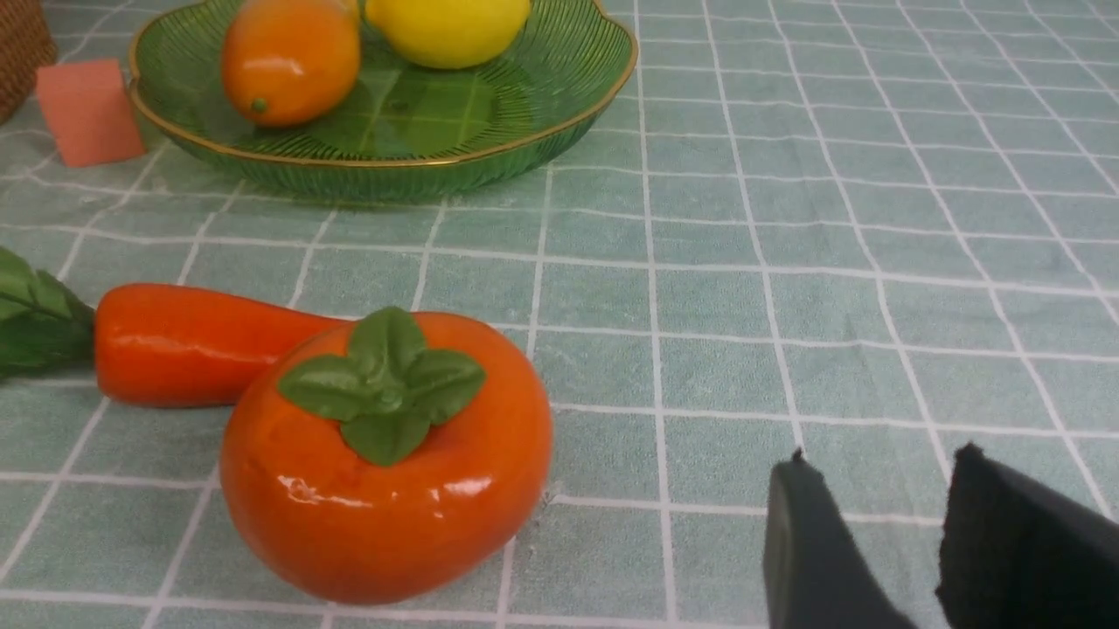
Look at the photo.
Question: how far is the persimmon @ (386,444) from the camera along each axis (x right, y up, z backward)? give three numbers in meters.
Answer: (-0.047, -0.028, -0.195)

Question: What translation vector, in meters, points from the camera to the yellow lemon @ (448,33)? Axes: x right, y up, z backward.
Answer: (-0.070, 0.161, -0.434)

